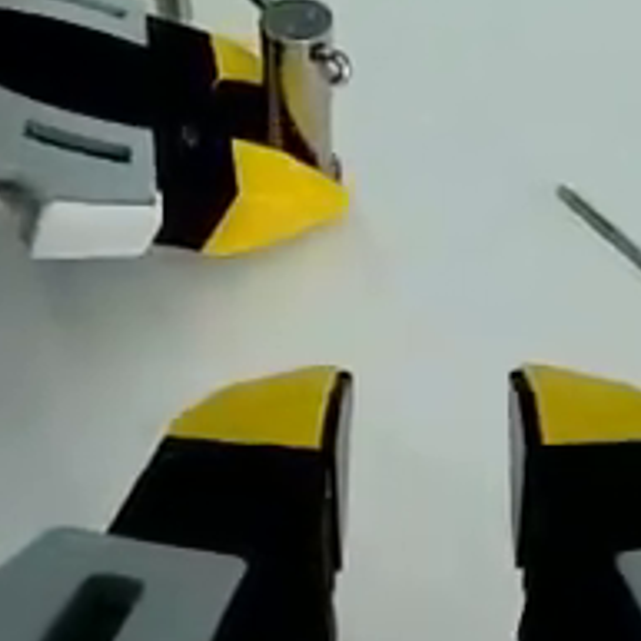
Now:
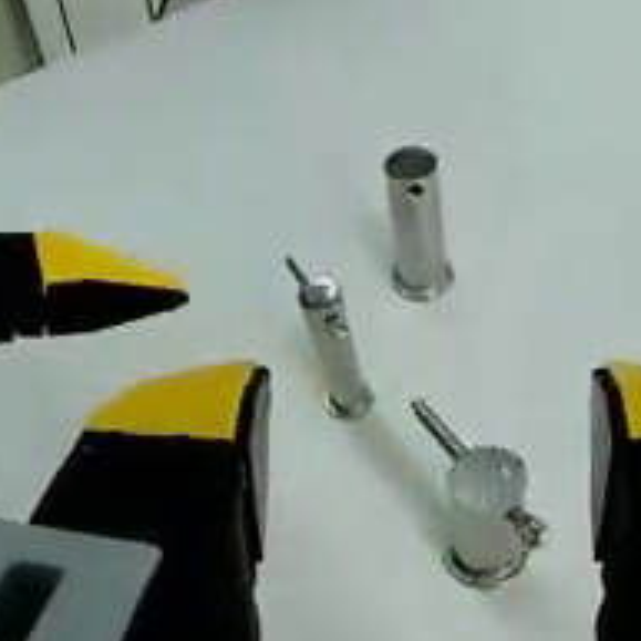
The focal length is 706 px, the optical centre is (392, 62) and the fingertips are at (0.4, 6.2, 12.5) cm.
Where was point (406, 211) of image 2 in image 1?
out of view
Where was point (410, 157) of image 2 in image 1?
out of view
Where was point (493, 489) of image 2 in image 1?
[297, 25]
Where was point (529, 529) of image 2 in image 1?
[334, 64]
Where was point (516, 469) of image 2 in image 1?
[322, 15]
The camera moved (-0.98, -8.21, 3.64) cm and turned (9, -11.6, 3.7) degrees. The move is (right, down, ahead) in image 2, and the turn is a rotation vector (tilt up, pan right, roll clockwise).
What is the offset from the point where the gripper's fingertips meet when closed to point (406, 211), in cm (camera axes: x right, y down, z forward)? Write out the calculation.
Same point in image 1: out of view, so can't triangulate
Depth: about 25.4 cm
Right of the camera = (x - centre x) * depth / focal length = (406 - 392) * 25.4 / 706 = 0.5 cm
Down from the camera = (y - centre y) * depth / focal length = (211 - 62) * 25.4 / 706 = 5.4 cm
From the fingertips = (right, down, depth) - fingertips = (0.5, 5.4, 25.4) - (0.4, 6.2, 12.5) = (0.1, -0.8, 12.9) cm
Between the fingers? no
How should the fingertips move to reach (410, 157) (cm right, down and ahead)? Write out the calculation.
Same point in image 1: out of view, so can't triangulate
Depth: about 25.5 cm
Right of the camera = (x - centre x) * depth / focal length = (410 - 392) * 25.5 / 706 = 0.7 cm
Down from the camera = (y - centre y) * depth / focal length = (157 - 62) * 25.5 / 706 = 3.4 cm
From the fingertips = (right, down, depth) - fingertips = (0.7, 3.4, 25.5) - (0.4, 6.2, 12.5) = (0.3, -2.8, 13.0) cm
Between the fingers? no
